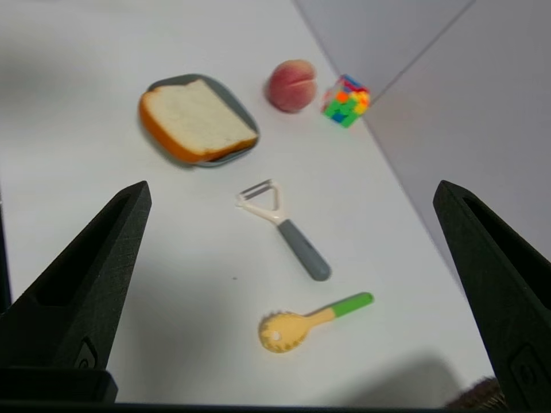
Prompt: Does the bread slice at [190, 121] measure wider than 80 mm across? Answer yes or no.
Response: Yes

Prompt: distance camera the bread slice at [190, 121]
[mm] No need to be exact. Leave out the unit.
Response: 439

